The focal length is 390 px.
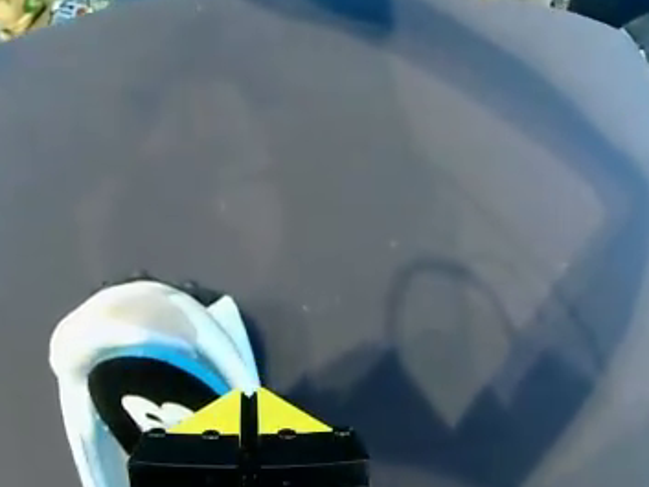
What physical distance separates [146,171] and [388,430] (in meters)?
0.237

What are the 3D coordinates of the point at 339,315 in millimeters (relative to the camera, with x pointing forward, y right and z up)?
(241, 10, -45)

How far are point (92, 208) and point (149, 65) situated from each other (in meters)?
0.130

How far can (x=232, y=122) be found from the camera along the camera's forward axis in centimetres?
26.6

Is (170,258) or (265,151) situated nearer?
(170,258)

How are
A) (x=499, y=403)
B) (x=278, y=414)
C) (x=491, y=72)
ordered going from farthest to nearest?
1. (x=491, y=72)
2. (x=499, y=403)
3. (x=278, y=414)

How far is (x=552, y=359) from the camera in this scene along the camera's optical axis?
26.3 cm

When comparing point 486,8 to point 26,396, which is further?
point 486,8

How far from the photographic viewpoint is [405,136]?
0.289 metres

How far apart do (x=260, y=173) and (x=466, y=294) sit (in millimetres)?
166

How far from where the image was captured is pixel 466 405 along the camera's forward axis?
9.47 inches

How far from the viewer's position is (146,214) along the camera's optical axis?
236 mm

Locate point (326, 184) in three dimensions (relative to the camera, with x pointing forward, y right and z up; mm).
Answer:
(265, 2, 40)

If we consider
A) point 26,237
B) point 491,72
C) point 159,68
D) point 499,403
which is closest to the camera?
point 26,237

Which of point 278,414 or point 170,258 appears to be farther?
point 170,258

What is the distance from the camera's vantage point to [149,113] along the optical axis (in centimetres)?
25.7

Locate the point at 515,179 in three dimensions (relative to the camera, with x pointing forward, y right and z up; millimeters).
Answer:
(300, 165, 53)

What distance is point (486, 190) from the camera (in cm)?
29.0

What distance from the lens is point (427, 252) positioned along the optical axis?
0.870 feet

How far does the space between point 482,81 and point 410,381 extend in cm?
27.2

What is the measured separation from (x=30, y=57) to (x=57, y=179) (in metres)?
0.150

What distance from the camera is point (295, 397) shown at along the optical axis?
222 millimetres

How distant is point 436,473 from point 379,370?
0.087m
